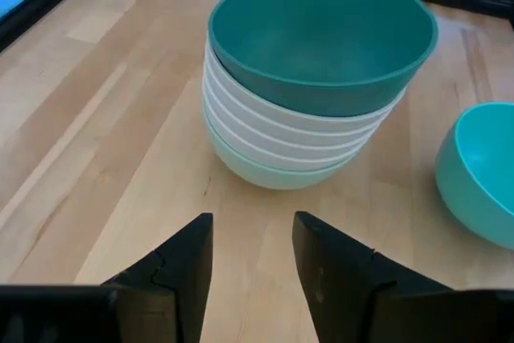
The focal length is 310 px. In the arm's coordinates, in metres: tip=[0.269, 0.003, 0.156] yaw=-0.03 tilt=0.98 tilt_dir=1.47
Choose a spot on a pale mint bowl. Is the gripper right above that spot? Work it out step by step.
Pale mint bowl: at (274, 173)
Spot straight below the gripper: (215, 321)
Error right in the image ≈ 0.042 m
Error up in the image ≈ 0.100 m
Image right, in the arm's axes = (cos(yaw), sin(yaw)) = (cos(-0.03), sin(-0.03)) = (1.000, -0.030)
Image up, in the arm's axes = (-sin(yaw), cos(yaw)) = (0.030, 1.000)
Move = error right × image right + error up × image up = 0.042 × (1.000, -0.030) + 0.100 × (0.030, 1.000) = (0.045, 0.099) m
New position = tip + move = (0.269, 0.003) + (0.045, 0.099) = (0.314, 0.102) m
Length of the move = √(0.045² + 0.099²) = 0.109 m
Lined up (within 0.02 m)? 0.109 ≥ 0.02, so no
